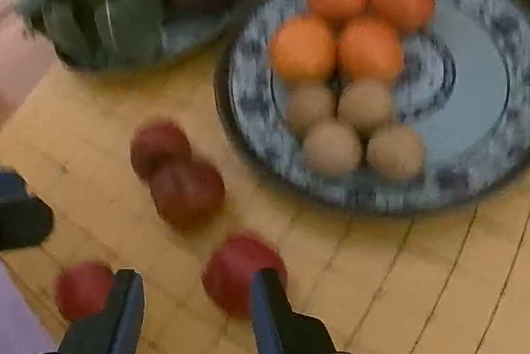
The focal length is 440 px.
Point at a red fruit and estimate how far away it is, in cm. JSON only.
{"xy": [232, 268], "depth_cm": 15.6}
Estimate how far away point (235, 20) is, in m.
0.238
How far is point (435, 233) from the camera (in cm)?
15.7
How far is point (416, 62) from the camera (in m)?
0.194
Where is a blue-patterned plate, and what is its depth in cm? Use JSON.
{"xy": [481, 84], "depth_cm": 17.3}
